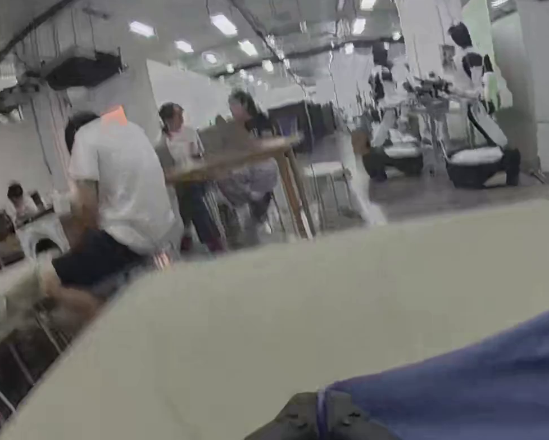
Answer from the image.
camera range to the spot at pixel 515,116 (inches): 105.1
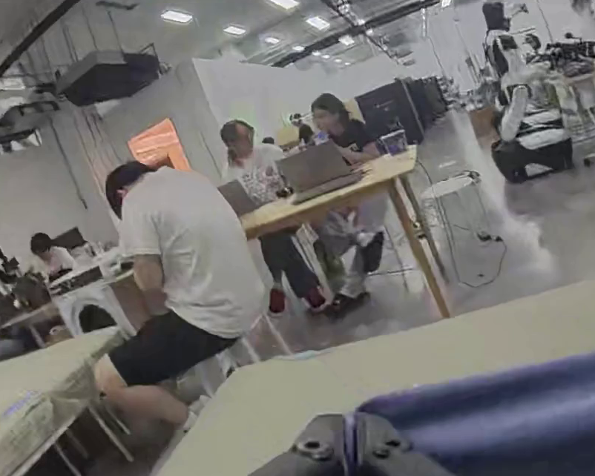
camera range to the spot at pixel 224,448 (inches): 33.4
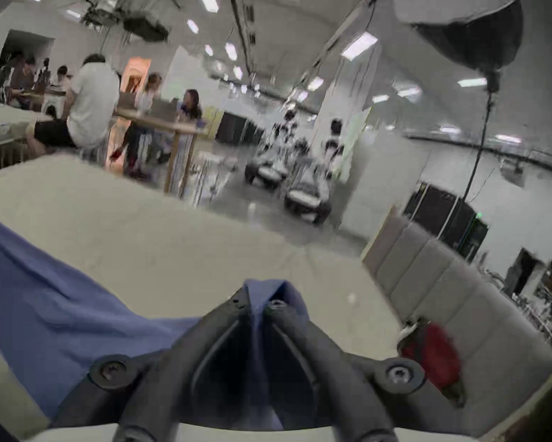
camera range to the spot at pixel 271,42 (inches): 215.0
